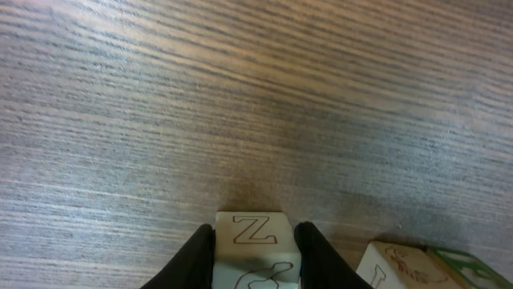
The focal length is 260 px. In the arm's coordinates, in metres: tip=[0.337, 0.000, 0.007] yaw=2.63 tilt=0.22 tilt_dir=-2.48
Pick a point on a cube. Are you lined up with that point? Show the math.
Cube: at (257, 255)
Where the gripper would land: (255, 237)
Error right in the image ≈ 0.000 m
Error up in the image ≈ 0.000 m
Image right, in the arm's axes = (cos(yaw), sin(yaw)) = (cos(2.63), sin(2.63)) = (-0.872, 0.490)
Image up, in the arm's axes = (-sin(yaw), cos(yaw)) = (-0.490, -0.872)
Move = error right * image right + error up * image up = 0.000 * (-0.872, 0.490) + 0.000 * (-0.490, -0.872) = (0.000, 0.000) m
New position = tip + move = (0.337, 0.000) + (0.000, 0.000) = (0.337, 0.000) m
Length of the move = sqrt(0.000^2 + 0.000^2) = 0.000 m
Lined up (within 0.02 m)? 0.000 < 0.02, so yes
